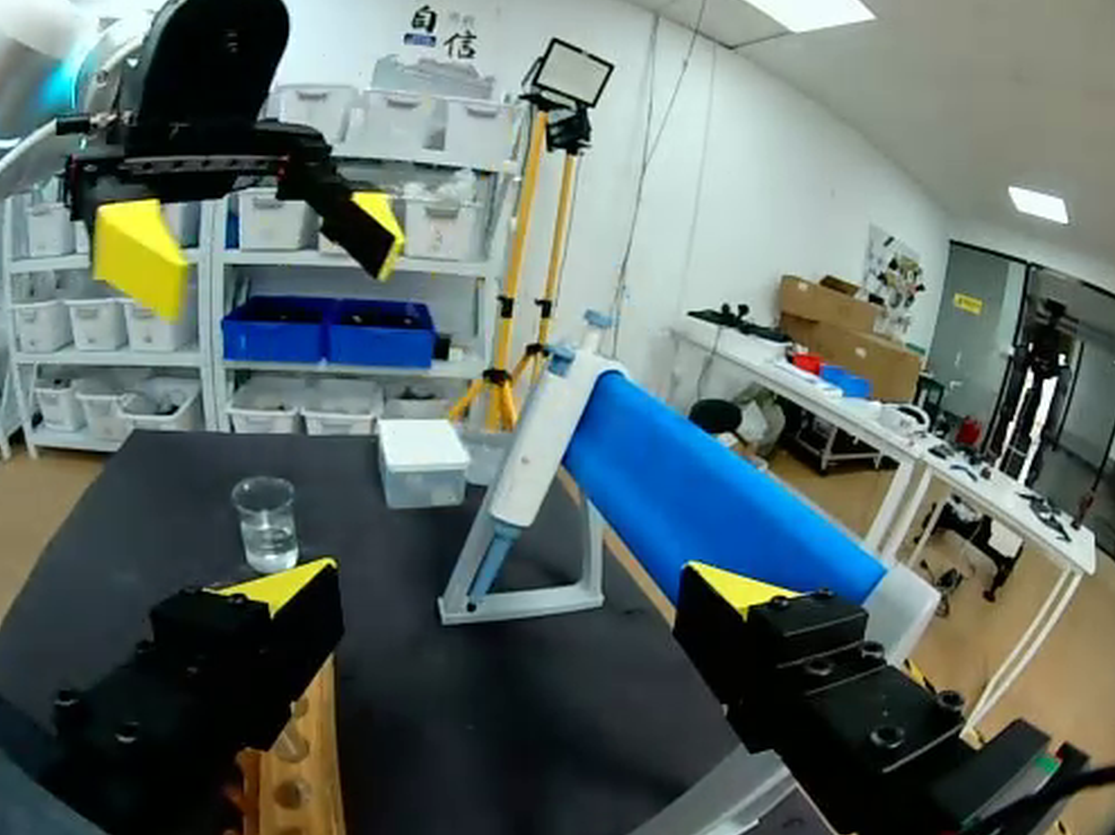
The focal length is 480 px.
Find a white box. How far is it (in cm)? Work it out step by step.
Location: (420, 450)
Edge pixels: (379, 465), (467, 460)
Apparent span = √((467 − 379)² + (465 − 460)²) = 88 px
Physical span ≈ 10.8 cm
Depth = focal length × physical span ÷ apparent span = 480 × 10.8 ÷ 88 = 58.9 cm
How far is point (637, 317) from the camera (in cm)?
271.2
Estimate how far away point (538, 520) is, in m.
0.593
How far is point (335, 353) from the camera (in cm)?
171.1
